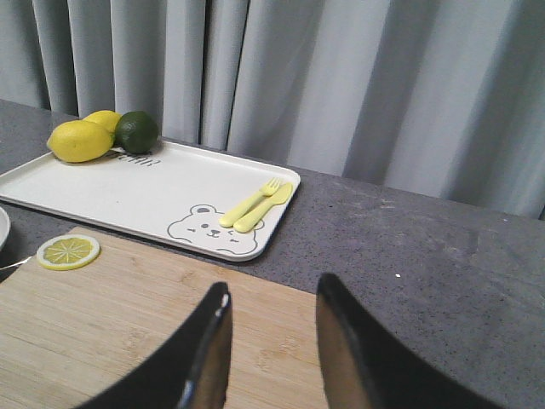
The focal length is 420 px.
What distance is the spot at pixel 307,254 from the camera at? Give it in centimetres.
51.3 centimetres

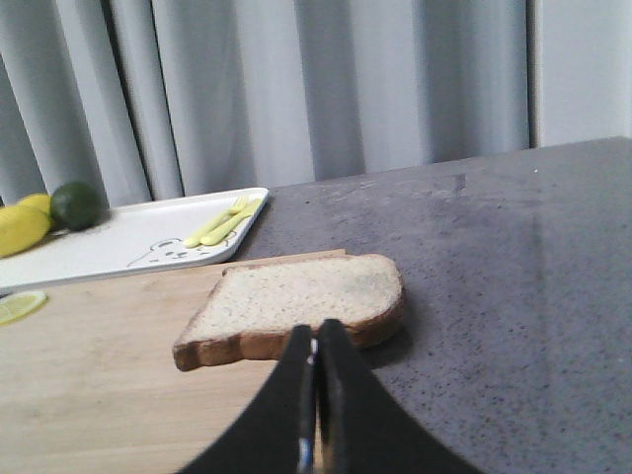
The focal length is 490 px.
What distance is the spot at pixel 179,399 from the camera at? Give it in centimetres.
27.0 centimetres

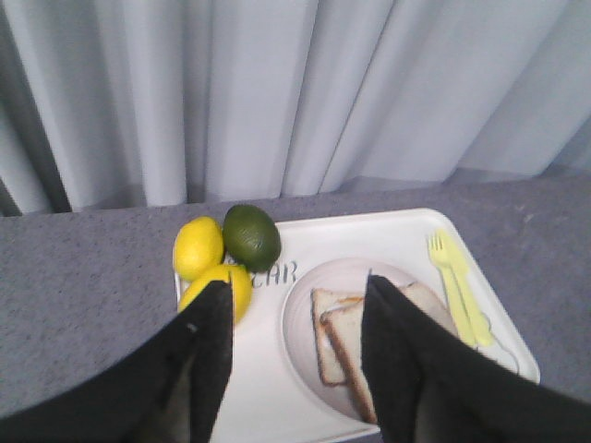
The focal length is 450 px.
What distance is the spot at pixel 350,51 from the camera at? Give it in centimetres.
45.9 centimetres

